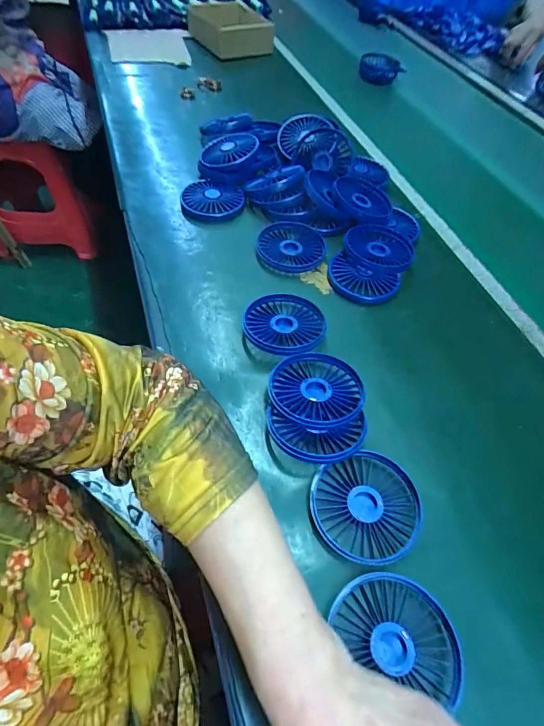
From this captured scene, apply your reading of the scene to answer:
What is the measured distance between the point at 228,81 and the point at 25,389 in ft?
2.868

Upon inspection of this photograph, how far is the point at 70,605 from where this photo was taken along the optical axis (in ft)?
0.669

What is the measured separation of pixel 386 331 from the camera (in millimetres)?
450

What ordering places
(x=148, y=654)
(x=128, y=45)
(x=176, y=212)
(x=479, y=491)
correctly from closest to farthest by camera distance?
(x=148, y=654)
(x=479, y=491)
(x=176, y=212)
(x=128, y=45)

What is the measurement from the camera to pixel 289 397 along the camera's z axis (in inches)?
14.26

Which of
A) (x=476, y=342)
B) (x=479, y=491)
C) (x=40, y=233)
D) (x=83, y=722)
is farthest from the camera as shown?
(x=40, y=233)

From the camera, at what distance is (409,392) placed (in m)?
0.405

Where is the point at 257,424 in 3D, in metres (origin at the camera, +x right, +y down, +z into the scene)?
(-0.014, 0.057, 0.363)

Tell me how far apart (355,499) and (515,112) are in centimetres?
117.7

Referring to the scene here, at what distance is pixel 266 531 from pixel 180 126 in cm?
65.8

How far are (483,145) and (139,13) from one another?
0.962m

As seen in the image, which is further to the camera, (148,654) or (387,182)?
(387,182)

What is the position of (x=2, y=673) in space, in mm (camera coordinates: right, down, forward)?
(-112, 129, 162)

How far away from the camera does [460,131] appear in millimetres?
1172

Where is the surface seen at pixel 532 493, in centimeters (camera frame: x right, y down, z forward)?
(23.6, 11.8, 35.4)

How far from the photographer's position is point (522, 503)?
0.349 metres

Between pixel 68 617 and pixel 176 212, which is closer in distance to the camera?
pixel 68 617

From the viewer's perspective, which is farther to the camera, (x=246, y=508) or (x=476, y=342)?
(x=476, y=342)

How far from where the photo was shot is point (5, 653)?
0.171 m

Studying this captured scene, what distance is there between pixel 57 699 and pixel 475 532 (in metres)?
0.314

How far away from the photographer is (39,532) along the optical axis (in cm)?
20.0

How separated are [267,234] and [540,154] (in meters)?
1.011

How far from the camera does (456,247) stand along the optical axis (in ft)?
1.799
